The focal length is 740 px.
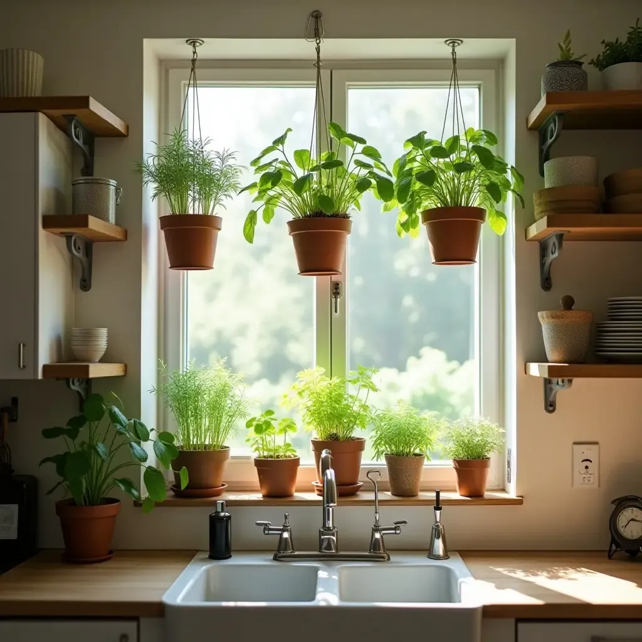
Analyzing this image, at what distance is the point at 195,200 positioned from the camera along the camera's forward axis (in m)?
2.40

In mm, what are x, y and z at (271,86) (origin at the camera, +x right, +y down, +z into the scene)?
(-176, -827, 2609)

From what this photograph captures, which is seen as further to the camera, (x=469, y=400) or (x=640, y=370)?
(x=469, y=400)

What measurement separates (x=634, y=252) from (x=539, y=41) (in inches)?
29.5

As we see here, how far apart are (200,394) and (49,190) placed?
769 millimetres

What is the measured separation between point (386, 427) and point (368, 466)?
0.24 m

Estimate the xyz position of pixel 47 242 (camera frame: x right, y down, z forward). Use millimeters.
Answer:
(-801, -228, 2168)

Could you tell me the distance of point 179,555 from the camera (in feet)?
7.52

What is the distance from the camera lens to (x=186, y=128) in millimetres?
2598

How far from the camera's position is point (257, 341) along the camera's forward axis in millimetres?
2598

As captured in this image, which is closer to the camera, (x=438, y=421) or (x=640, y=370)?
(x=640, y=370)

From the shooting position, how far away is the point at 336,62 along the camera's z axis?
258 cm

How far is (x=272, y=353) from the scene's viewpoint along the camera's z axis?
259 centimetres

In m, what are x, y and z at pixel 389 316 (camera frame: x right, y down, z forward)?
(0.24, -0.01, 2.59)

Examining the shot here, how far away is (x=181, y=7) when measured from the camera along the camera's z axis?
2.41 m

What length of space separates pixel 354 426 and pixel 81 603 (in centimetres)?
97

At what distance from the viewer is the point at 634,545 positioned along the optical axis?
7.23 feet

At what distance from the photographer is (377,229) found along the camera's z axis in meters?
2.60

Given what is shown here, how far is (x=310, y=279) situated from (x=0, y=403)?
1.10m

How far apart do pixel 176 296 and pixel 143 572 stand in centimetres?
94
